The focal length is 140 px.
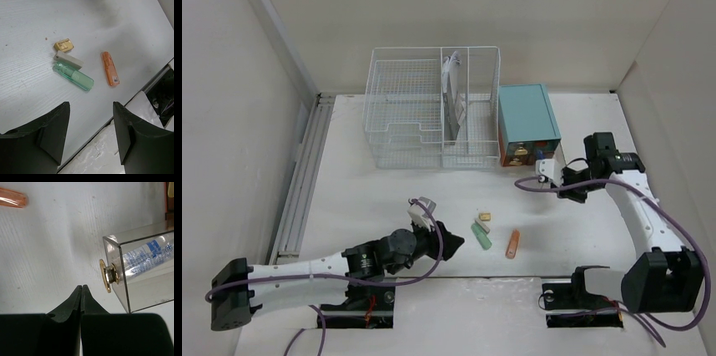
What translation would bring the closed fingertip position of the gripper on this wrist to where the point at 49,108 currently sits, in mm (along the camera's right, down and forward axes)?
(-68, 18, 99)

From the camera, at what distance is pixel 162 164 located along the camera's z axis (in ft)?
0.149

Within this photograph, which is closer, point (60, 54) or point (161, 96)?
point (60, 54)

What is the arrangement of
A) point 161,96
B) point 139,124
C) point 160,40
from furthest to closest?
1. point 160,40
2. point 161,96
3. point 139,124

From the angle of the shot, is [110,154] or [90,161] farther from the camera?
[110,154]

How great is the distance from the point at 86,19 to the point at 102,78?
15.2cm

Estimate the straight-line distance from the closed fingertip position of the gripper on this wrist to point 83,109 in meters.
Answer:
0.134

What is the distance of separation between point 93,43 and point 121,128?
0.900 feet

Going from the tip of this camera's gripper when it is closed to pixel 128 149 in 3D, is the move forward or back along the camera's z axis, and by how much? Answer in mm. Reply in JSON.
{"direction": "back", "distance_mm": 70}

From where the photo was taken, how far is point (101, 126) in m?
0.291

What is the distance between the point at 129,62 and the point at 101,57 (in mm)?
96

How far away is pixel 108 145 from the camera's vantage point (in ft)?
0.932

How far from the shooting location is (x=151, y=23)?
51.3 centimetres

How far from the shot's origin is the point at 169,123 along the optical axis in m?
0.406

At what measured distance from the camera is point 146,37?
1.533 feet

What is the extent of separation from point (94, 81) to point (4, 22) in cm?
19.6

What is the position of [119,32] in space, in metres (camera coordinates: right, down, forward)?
(0.092, -0.156, 0.400)

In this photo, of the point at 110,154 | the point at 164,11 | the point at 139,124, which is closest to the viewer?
the point at 139,124

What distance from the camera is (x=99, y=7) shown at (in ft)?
1.269

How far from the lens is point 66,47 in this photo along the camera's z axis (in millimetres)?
284

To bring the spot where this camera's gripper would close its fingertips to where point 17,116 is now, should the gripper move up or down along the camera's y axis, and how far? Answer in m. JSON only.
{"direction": "down", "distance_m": 0.027}

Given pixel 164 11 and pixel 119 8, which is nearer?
pixel 119 8

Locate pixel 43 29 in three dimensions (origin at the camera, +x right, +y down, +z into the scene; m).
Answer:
(-0.085, -0.113, 0.283)

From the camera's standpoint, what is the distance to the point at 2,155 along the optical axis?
0.169 ft

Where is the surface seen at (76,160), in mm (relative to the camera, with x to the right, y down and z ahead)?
(-18, 128, 246)

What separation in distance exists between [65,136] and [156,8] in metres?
0.643

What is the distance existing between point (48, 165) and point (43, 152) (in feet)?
0.046
